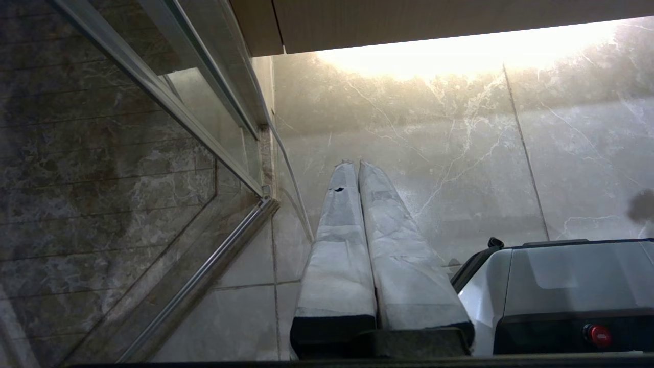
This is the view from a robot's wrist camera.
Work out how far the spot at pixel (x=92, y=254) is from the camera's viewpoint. 56 cm
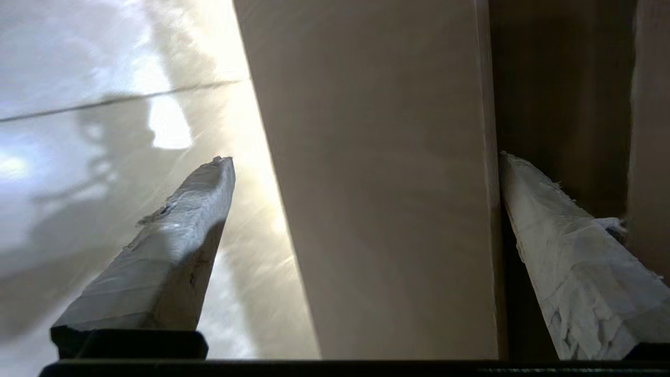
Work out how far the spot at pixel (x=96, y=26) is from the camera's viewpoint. 30 cm
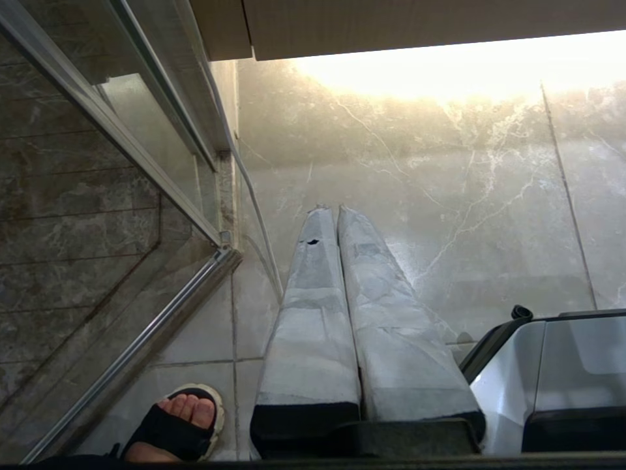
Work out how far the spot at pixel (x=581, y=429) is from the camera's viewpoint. 35 cm
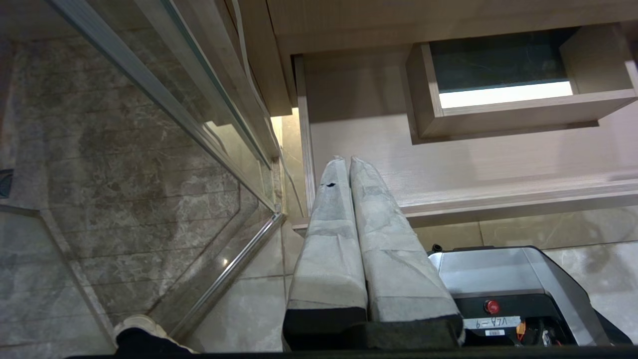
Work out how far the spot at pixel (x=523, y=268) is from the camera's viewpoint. 59 cm
